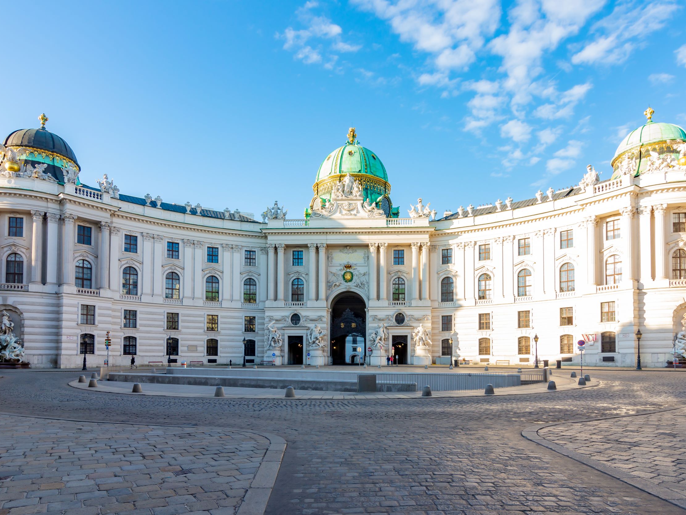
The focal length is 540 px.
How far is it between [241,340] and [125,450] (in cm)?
5196

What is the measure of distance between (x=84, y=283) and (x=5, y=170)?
12387mm

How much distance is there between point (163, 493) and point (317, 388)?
61.2ft

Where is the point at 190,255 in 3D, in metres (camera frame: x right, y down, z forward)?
(-16.84, -0.25, 59.94)

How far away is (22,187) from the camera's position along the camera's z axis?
48818 mm

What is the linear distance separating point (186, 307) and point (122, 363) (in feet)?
29.2

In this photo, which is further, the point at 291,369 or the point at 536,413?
the point at 291,369

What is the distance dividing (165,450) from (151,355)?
48.7 metres

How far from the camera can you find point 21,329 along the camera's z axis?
154ft

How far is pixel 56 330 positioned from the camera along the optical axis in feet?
159

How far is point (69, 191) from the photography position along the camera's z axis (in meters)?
50.7

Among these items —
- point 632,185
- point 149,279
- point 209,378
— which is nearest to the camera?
point 209,378

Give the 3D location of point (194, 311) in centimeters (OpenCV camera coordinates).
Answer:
(-1616, 592, 5919)

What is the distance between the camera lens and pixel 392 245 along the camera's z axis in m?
62.1

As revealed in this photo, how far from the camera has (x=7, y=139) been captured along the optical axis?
180 feet

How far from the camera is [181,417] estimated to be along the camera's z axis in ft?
51.5

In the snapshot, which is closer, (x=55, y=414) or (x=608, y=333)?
(x=55, y=414)

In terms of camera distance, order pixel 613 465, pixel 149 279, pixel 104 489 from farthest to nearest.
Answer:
1. pixel 149 279
2. pixel 613 465
3. pixel 104 489

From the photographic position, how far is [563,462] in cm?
956

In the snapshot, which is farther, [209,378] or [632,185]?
[632,185]

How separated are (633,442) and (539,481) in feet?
14.8

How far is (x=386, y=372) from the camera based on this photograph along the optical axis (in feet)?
105

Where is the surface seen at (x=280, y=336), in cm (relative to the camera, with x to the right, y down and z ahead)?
(-687, 865, 5943)
